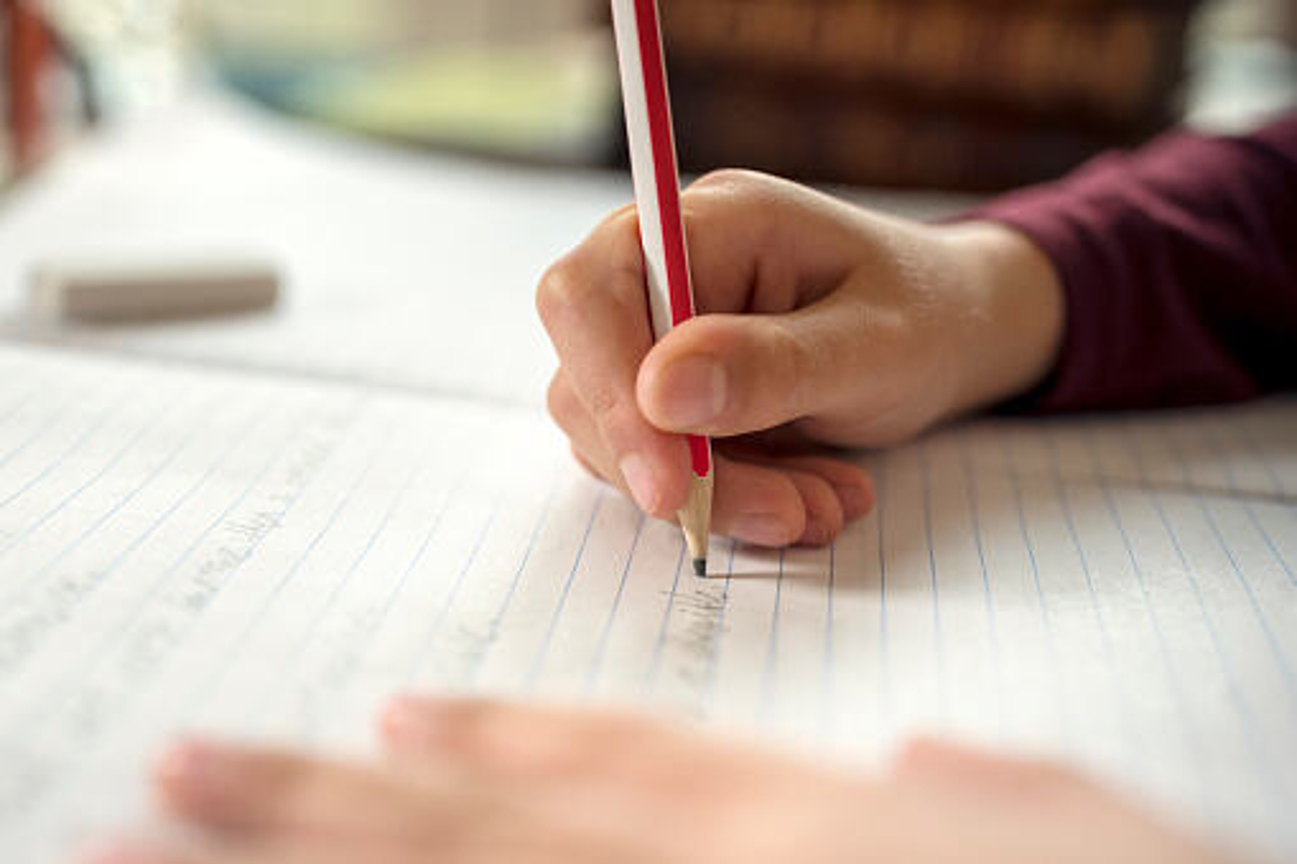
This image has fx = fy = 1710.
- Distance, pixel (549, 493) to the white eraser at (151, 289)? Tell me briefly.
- Roughly 12.8 cm.
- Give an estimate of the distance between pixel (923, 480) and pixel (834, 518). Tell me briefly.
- About 3.4 cm, straight-line.
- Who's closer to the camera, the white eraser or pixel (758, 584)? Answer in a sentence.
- The closer one is pixel (758, 584).
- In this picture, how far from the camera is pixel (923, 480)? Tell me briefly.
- 32.1 cm, roughly.
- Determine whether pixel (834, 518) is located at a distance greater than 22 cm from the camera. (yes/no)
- yes
